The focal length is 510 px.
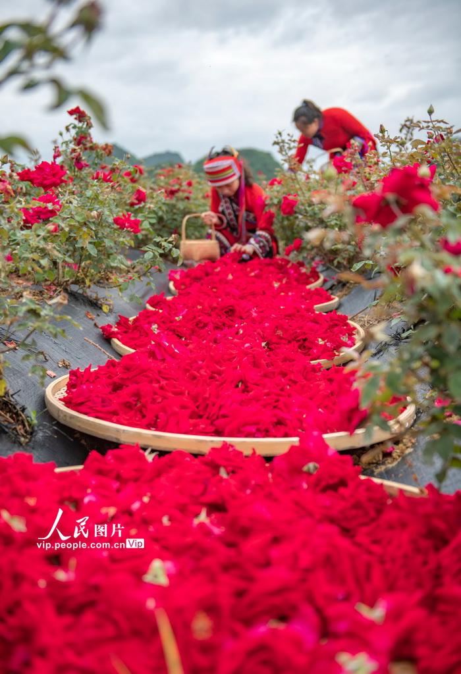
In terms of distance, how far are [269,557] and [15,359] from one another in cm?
118

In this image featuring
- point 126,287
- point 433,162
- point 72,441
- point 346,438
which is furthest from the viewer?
point 126,287

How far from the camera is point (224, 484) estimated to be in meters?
0.99

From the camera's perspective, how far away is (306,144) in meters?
4.99

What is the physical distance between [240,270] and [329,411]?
2.16 metres

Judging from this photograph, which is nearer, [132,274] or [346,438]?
[346,438]

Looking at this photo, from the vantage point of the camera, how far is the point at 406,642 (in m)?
0.70

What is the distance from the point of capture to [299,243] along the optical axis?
348cm

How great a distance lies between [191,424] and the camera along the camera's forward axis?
4.27ft

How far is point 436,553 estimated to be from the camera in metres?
0.84

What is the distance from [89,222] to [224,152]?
201cm

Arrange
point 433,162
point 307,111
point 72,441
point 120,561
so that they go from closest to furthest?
1. point 120,561
2. point 72,441
3. point 433,162
4. point 307,111

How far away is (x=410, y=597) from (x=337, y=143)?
472 centimetres

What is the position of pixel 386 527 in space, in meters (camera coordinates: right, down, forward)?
(0.27, 0.34, 0.91)

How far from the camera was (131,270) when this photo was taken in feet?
9.06

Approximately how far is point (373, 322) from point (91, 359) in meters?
1.37

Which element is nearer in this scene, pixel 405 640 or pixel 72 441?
pixel 405 640

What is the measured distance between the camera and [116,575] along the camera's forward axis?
2.44 ft

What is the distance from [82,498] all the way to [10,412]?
0.57 metres

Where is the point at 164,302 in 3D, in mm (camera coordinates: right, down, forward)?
(-338, -176, 2625)

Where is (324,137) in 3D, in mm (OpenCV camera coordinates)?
(888, -1885, 4871)

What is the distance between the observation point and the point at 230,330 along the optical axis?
2133 millimetres

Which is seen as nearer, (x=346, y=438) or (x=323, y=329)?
(x=346, y=438)
